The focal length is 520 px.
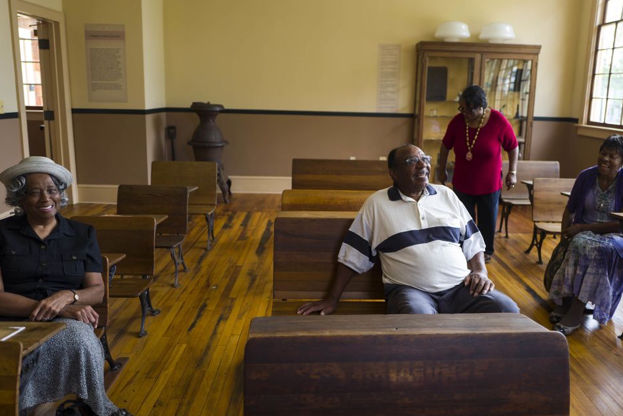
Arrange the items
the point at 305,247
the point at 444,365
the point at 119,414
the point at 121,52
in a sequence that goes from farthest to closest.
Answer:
the point at 121,52
the point at 305,247
the point at 119,414
the point at 444,365

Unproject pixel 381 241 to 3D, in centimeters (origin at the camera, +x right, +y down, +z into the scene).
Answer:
(32, 15, 235)

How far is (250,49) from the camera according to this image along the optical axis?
23.0 ft

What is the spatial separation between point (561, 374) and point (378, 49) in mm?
6086

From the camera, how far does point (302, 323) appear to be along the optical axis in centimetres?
157

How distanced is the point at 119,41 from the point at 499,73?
15.5ft

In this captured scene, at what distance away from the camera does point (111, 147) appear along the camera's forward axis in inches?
260

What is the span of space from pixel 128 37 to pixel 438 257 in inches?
209

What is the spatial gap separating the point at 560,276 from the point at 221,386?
2132mm

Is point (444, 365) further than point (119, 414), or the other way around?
point (119, 414)

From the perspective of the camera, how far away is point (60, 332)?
6.19ft

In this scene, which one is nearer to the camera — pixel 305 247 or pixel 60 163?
pixel 305 247

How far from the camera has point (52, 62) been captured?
247 inches

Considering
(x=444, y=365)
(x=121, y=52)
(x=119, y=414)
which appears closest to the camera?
(x=444, y=365)

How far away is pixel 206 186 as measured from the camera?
4673mm

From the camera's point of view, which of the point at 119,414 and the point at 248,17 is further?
the point at 248,17

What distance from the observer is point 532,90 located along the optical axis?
6.59m

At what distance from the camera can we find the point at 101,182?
676 centimetres

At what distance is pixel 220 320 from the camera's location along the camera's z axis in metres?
3.30

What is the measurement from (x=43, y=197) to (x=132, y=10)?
4778 millimetres

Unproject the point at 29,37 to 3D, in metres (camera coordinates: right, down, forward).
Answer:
(-4.35, -2.63, 8.13)

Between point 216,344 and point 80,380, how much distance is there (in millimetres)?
1096

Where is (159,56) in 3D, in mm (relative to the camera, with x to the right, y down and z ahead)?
(-1994, -1981, 6853)
